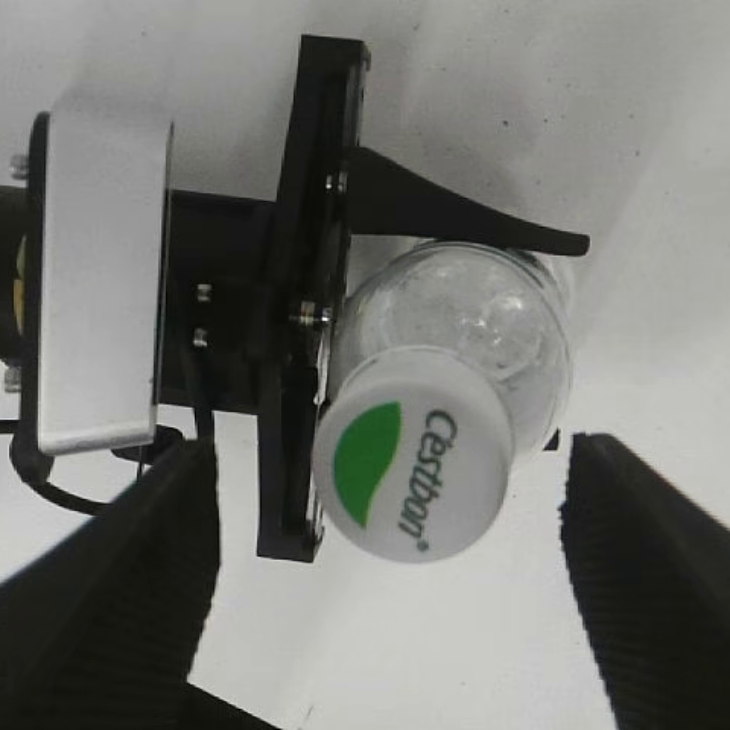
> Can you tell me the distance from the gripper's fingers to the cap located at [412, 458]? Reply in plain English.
The straight-line distance between the gripper tips and the cap located at [412, 458] is 1.3cm.
